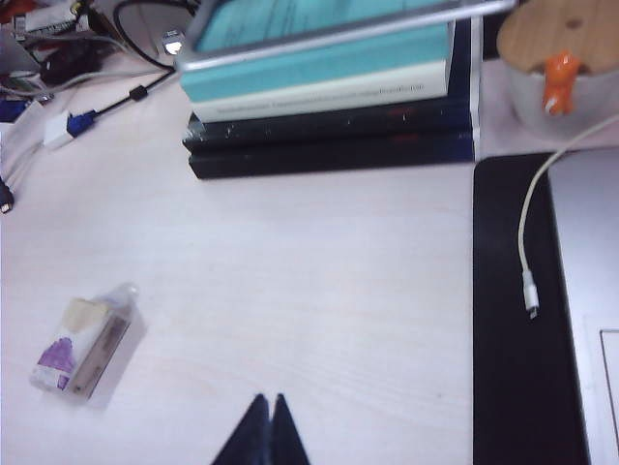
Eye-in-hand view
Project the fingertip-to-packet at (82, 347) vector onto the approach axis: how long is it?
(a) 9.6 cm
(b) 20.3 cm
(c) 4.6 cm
(b) 20.3 cm
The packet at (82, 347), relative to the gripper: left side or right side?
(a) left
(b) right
(a) left
